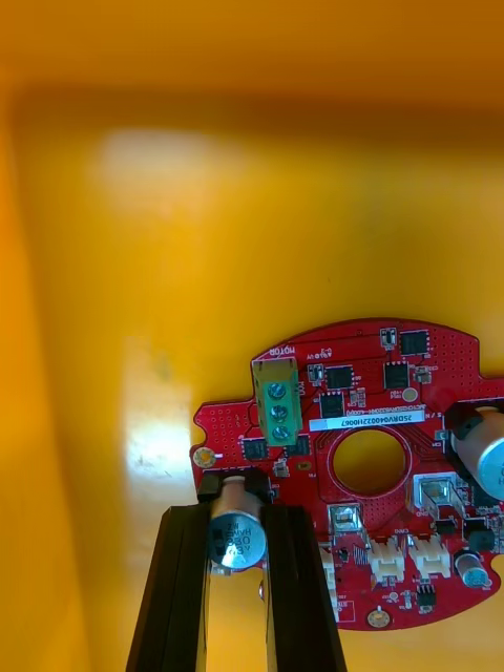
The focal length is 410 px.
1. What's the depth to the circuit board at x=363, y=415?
0.109 metres.
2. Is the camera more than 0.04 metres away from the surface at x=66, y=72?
Yes.
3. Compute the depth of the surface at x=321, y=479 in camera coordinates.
0.116 metres.
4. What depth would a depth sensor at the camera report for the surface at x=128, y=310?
0.105 metres.
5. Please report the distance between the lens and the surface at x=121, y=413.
0.115 metres.
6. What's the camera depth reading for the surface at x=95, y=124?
0.090 metres.
